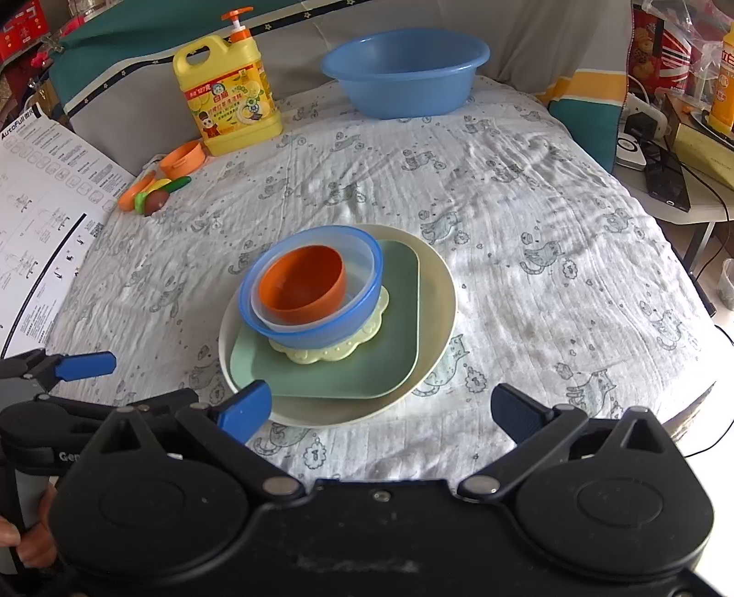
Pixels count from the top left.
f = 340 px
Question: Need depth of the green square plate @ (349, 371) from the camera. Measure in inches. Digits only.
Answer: 8.9

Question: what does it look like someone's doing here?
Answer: it looks like they're using a gripper to stack or unstack dishes.

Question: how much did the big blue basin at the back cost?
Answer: can't tell from the photo

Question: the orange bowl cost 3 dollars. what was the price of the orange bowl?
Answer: the orange bowl cost 3 dollars.

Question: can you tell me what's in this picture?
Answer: a gripper faces a cloth-covered table with a stack of colorful dishes in the middle, and a yellow jug with a pump and a blue basin behind it.

